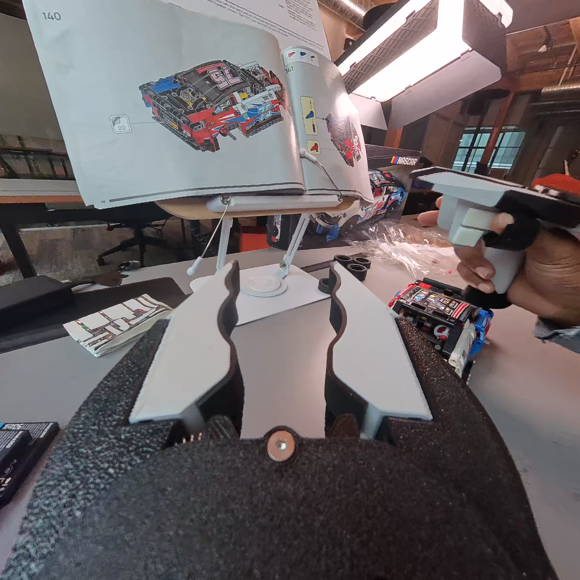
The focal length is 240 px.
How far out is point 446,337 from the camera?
26.9 cm

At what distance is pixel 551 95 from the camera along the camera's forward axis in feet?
15.169

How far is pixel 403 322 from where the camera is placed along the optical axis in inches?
3.61

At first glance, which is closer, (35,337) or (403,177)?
(35,337)

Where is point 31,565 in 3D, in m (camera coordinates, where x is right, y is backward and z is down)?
(-0.043, -0.040, 0.045)

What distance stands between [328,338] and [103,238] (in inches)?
124.50

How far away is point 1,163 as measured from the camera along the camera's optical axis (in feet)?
8.032

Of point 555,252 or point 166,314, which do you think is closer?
point 555,252

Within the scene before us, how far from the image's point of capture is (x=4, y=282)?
1.677 metres

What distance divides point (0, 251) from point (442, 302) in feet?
10.875

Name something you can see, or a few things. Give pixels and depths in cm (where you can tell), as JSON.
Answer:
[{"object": "sticker sheet", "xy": [119, 323], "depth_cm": 30.9}, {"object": "grey table", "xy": [282, 361], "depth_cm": 28.8}, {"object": "clear bag", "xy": [408, 248]}, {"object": "brick-built race car", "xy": [439, 310], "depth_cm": 28.1}]

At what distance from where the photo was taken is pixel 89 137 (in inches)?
8.98

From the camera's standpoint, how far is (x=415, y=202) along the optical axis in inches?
144.23

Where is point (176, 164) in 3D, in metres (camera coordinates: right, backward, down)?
(-0.117, -0.250, -0.129)

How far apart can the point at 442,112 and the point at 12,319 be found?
6.851 m

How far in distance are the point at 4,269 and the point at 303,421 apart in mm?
2727

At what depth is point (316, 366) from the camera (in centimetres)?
28.3

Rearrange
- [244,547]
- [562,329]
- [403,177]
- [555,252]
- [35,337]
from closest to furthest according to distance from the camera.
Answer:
[244,547]
[555,252]
[562,329]
[35,337]
[403,177]
